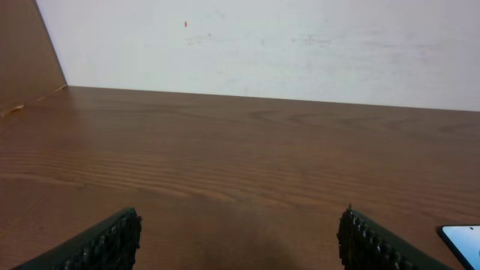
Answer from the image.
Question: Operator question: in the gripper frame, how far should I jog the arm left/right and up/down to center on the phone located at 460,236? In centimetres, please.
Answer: right: 24.8 cm / down: 15.1 cm

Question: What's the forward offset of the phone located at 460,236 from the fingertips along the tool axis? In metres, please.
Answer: ~0.125 m

